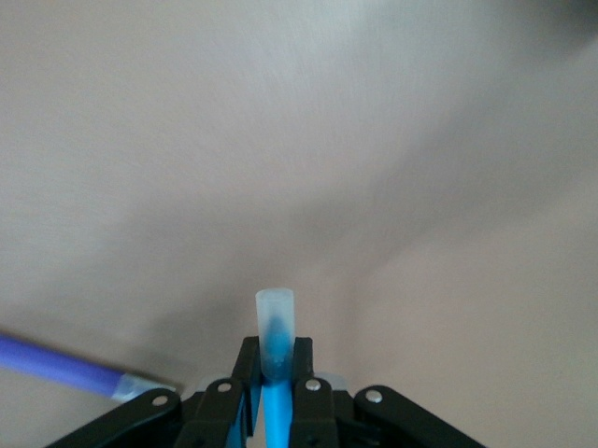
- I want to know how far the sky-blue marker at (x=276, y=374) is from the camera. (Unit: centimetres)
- approx. 14.5 centimetres
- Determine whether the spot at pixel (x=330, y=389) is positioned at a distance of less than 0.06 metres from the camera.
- no
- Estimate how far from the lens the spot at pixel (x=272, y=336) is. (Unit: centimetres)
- approx. 14.5 centimetres
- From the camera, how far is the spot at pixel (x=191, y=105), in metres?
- approx. 0.200 metres
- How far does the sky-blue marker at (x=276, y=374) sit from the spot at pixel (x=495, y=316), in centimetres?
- approx. 17.7 centimetres
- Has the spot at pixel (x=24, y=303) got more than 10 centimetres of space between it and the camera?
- yes
